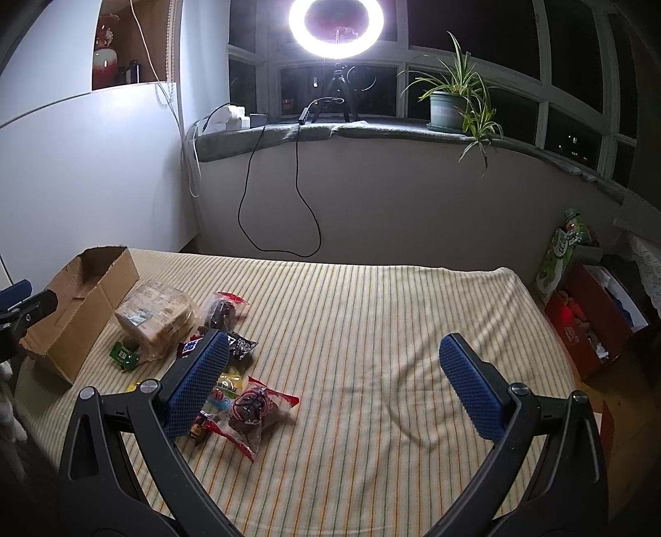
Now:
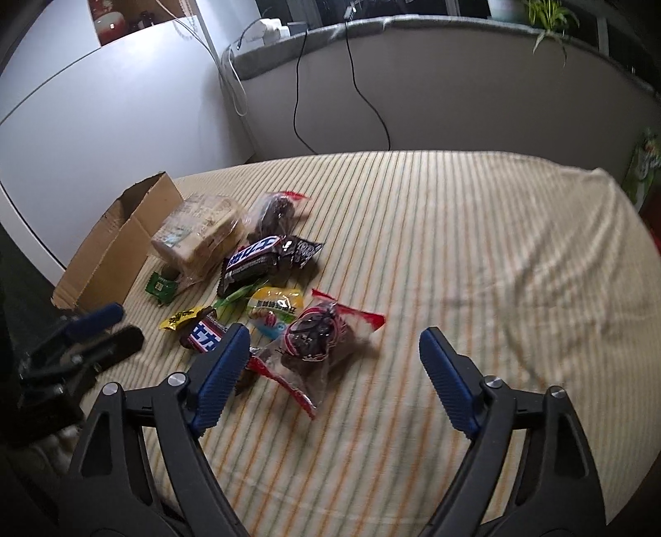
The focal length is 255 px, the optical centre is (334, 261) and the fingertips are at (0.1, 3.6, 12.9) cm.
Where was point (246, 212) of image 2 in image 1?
[196, 306]
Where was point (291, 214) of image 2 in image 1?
[233, 314]
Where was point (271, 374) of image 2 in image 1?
[222, 432]
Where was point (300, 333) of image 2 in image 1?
[242, 406]
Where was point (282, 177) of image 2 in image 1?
[225, 276]
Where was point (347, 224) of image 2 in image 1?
[275, 328]
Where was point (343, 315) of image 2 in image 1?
[270, 395]
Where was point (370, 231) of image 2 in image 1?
[292, 334]
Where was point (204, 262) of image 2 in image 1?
[164, 343]
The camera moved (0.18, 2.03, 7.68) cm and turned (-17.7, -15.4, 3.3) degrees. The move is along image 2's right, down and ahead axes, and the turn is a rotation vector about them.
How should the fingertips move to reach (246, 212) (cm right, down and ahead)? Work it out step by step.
In image 1: (196, 306)
Lens distortion: too large to triangulate
Estimated depth: about 24.8 cm
Right of the camera: about -9.1 cm
Down from the camera: about -5.0 cm
Offset = (right, down, depth) - fingertips = (-9.1, -5.0, 24.8) - (0.1, 3.6, 12.9) = (-9.2, -8.6, 11.9) cm
Between the fingers? no
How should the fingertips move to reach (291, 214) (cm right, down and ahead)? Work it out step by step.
In image 1: (233, 314)
Lens distortion: too large to triangulate
Estimated depth: about 23.3 cm
Right of the camera = (x - centre x) * depth / focal length = (291 - 334) * 23.3 / 255 = -3.9 cm
Down from the camera = (y - centre y) * depth / focal length = (214 - 261) * 23.3 / 255 = -4.3 cm
Offset = (right, down, depth) - fingertips = (-3.9, -4.3, 23.3) - (0.1, 3.6, 12.9) = (-4.0, -7.9, 10.4) cm
Between the fingers? no
